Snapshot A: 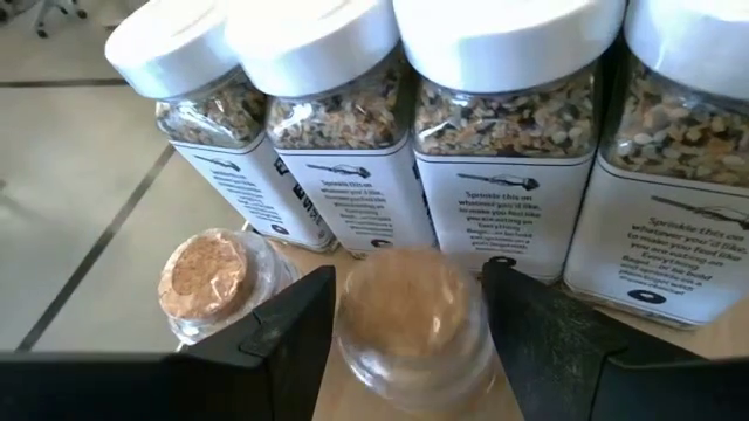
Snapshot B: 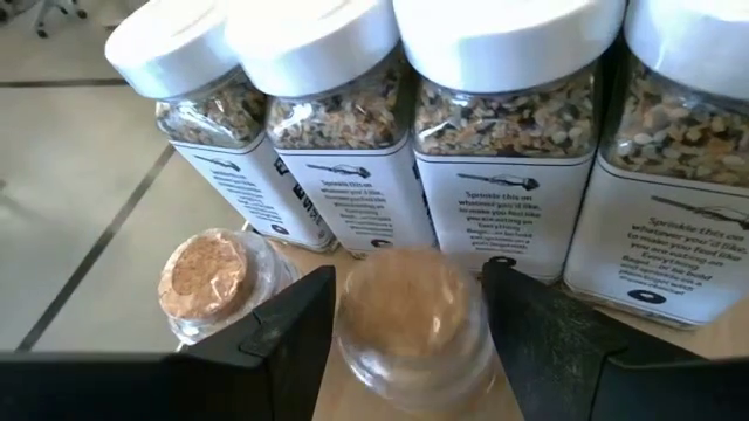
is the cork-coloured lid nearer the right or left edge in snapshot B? left
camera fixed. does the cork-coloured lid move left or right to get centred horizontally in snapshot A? right
